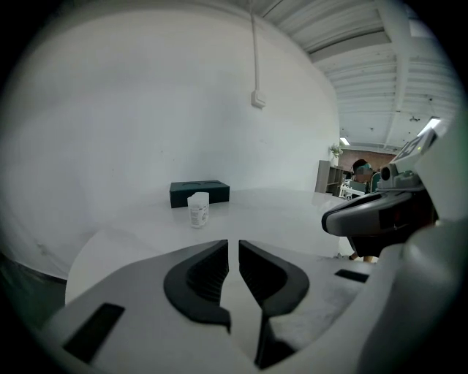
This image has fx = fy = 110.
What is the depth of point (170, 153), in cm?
45.4
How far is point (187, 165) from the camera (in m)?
0.503
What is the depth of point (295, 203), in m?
0.500
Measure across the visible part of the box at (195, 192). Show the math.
Actual size ~ 23.4 cm
Edges: (169, 195), (229, 189)
Size in the image = sqrt((229 - 169)**2 + (195 - 189)**2) = 60 px
